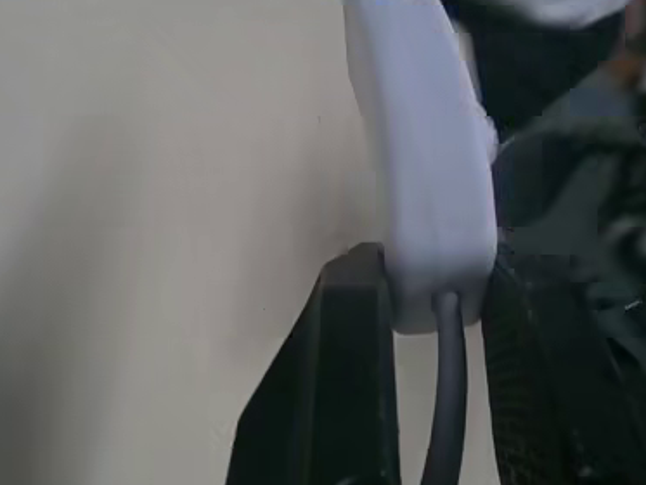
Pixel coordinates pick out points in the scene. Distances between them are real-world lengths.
> I'd like to know the distance between the point at [281, 234] and the point at [11, 297]. No need to be exact.
12 cm
> Which of these is closer to the viewer: the point at [14, 352] or the point at [354, 32]?
the point at [354, 32]
> From the camera's point of view, is the point at [449, 262] or the point at [11, 297] farther away?
the point at [11, 297]
> Determine the distance from the point at [14, 352] to the point at [449, 262]. No need to be exact.
16 cm
> Quick check: how far is the point at [432, 220] from the point at [354, 32]? No need to be exact.
3 cm
> Need depth of the point at [432, 220] from the camera. No need to be exact.
8 cm
> What's the distance from my viewpoint to the point at [92, 307]? No need to be exact.
23 cm
> The point at [281, 234]: less than 10 cm from camera? Reply YES or NO.
NO
